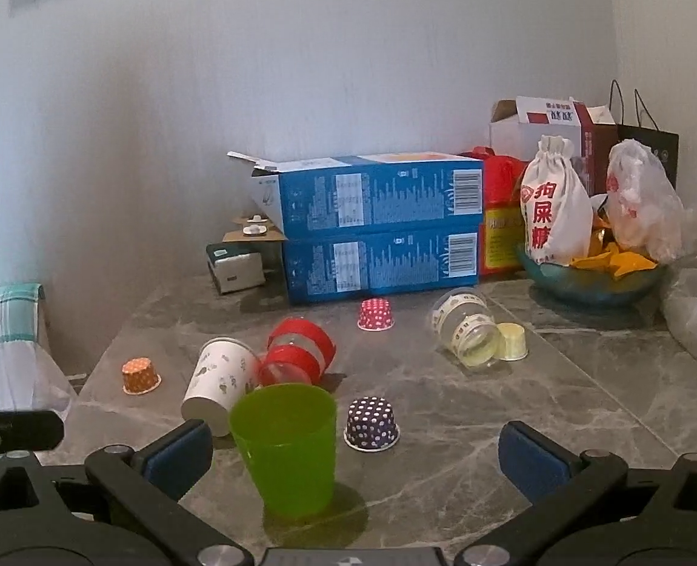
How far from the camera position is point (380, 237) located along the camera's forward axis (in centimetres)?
66.7

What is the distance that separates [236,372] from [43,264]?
27.88 inches

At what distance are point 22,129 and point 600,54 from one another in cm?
132.9

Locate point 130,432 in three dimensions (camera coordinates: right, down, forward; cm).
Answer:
(-22.0, 14.7, 39.9)

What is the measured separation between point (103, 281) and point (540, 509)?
0.967 meters

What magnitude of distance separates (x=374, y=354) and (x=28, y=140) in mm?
834

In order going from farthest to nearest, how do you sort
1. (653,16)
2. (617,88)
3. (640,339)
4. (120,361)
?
(617,88), (653,16), (120,361), (640,339)

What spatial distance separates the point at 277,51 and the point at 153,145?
0.302 m

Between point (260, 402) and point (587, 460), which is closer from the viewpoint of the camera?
point (587, 460)

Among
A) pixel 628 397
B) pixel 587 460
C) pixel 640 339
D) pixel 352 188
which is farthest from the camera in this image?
pixel 352 188

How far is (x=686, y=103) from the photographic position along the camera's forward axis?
0.718m

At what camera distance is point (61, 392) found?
76.6 centimetres

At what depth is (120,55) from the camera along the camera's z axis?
73.6cm

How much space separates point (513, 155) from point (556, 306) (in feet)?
1.219

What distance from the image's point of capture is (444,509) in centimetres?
28.8

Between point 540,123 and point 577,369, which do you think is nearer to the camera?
point 577,369

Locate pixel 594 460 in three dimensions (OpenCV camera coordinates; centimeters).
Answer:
(5.3, 3.7, 8.2)

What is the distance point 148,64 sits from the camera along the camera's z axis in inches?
29.68

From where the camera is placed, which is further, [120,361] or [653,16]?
[653,16]

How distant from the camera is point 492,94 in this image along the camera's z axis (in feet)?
2.910

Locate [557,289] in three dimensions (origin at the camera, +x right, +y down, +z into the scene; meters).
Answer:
(0.283, 0.005, 0.570)

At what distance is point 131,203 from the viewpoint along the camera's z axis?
2.717 feet

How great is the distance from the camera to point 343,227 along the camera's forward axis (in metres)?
0.653
